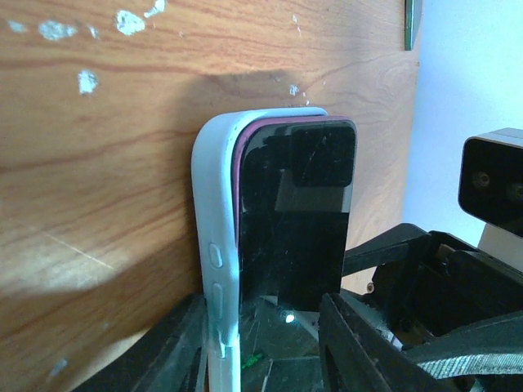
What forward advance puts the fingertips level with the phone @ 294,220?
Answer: approx. 0.011 meters
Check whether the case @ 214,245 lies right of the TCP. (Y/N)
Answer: N
